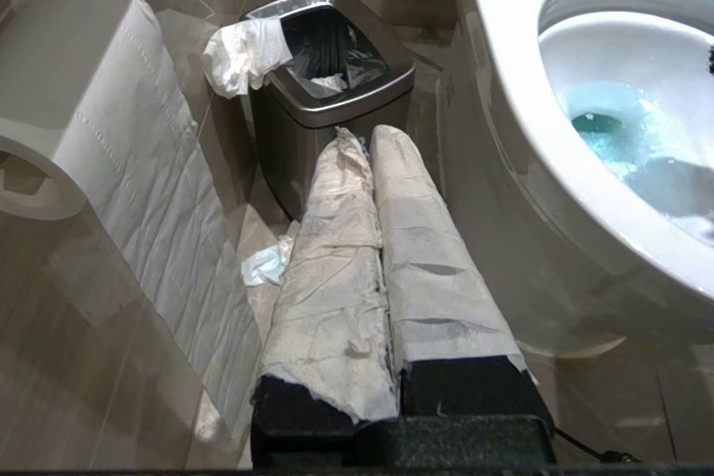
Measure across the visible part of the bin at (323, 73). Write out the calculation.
Physical size ≈ 22.8 cm
Edge pixels: (255, 132), (383, 22)
Apparent size = √((383 − 255)² + (132 − 22)²) = 169 px
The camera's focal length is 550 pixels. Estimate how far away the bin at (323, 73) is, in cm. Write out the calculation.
Distance from the camera = focal length × physical size / apparent size = 550 × 22.8 / 169 = 74.2 cm
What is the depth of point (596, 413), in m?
0.711
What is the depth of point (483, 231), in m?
0.603
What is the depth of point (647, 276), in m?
0.390
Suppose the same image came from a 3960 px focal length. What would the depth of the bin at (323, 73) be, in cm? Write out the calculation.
Distance from the camera = focal length × physical size / apparent size = 3960 × 22.8 / 169 = 534.2 cm
